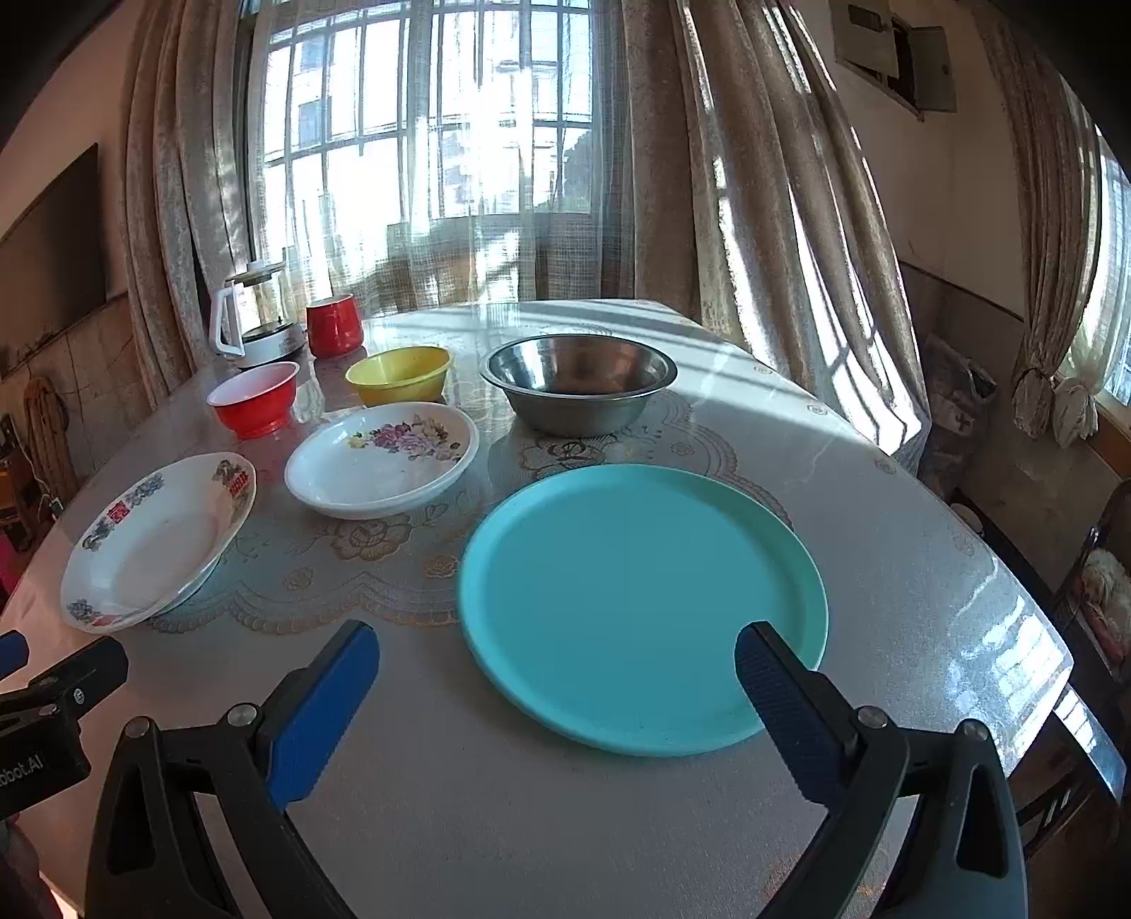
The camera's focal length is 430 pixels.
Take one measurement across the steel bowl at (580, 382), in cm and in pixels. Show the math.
Real size ≈ 13.9 cm
Opposite edges: (494, 386), (668, 386)
Apparent size = 668 - 494 = 174 px
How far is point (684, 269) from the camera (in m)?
0.95
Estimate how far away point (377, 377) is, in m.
0.45
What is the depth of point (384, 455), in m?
0.34
